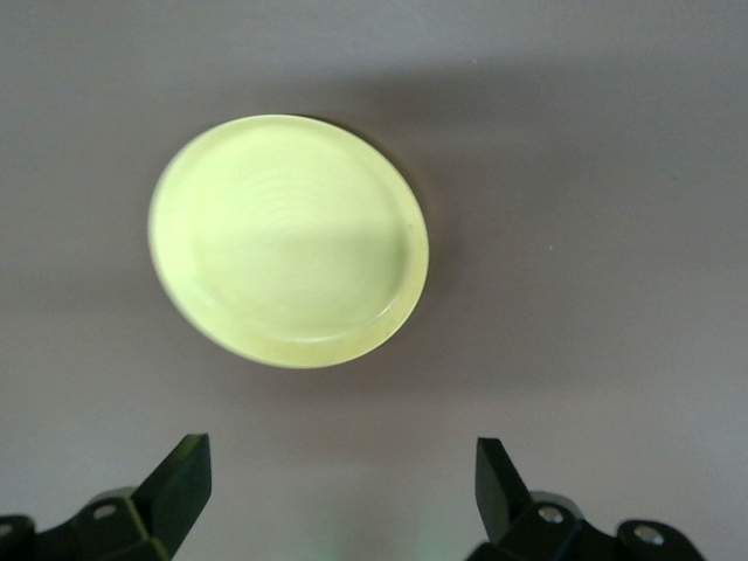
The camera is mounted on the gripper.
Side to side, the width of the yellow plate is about 19.3 centimetres.
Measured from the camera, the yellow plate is 31.3 centimetres away.
